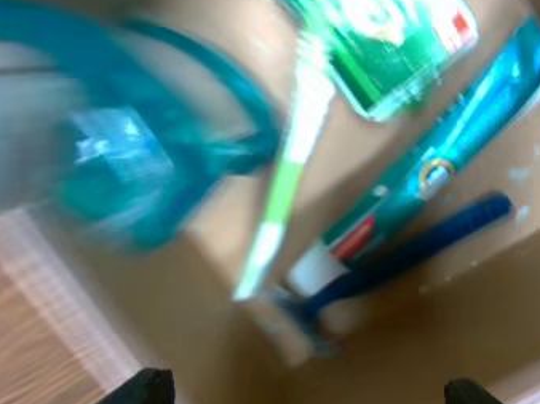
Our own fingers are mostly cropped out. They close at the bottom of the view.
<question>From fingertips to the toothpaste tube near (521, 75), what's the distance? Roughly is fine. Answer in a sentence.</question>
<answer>Right now, the toothpaste tube near (521, 75) is 17 cm from the gripper tips.</answer>
